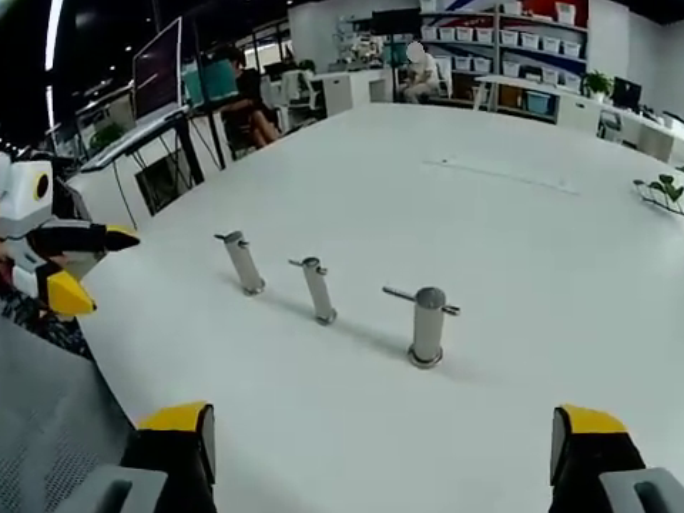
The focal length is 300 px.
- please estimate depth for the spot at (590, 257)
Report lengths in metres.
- 0.264 meters
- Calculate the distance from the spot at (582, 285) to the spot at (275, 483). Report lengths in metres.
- 0.325 meters
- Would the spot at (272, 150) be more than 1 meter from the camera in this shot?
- no
